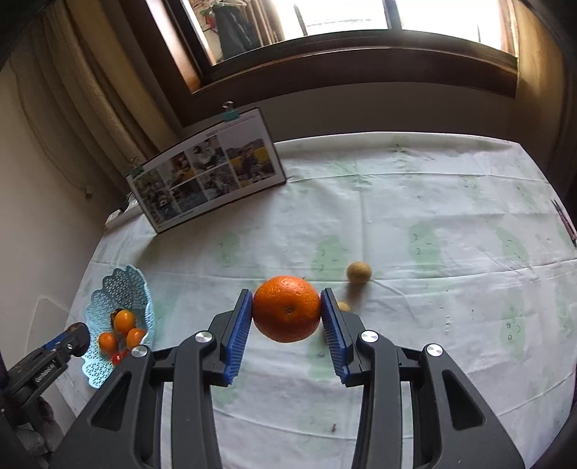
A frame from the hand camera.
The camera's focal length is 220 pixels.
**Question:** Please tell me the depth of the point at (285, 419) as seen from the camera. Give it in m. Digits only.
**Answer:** 0.169

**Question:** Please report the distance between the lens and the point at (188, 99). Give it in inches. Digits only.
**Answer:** 25.1

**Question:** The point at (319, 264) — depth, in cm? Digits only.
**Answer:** 27.2

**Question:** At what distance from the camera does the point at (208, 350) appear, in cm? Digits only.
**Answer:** 7.4

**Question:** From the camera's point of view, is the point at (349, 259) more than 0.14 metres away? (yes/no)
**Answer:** yes

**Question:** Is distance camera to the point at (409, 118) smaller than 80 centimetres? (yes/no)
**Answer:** yes

